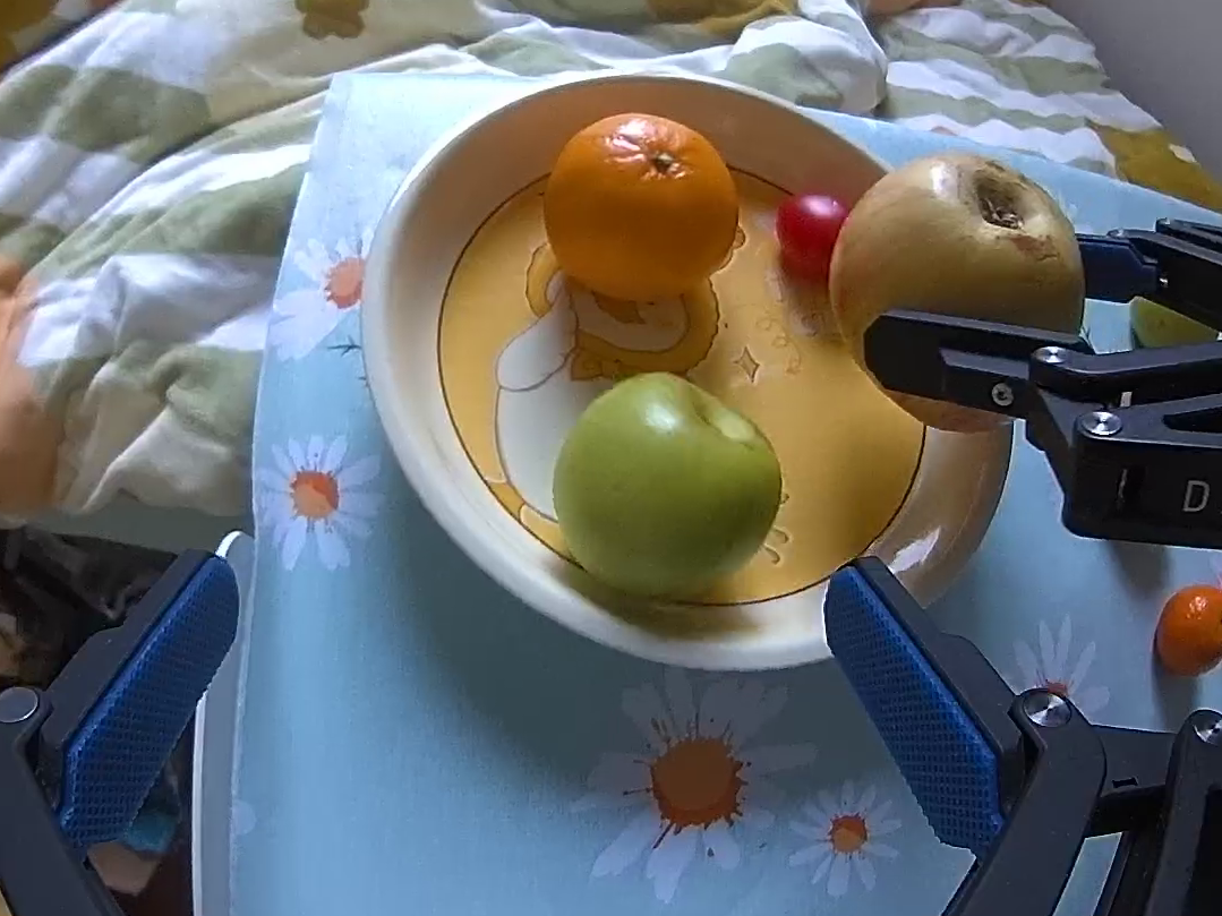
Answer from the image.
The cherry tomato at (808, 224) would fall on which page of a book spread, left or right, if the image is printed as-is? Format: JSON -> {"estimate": "right"}
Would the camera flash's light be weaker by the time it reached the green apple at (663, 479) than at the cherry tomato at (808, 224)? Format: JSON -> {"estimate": "no"}
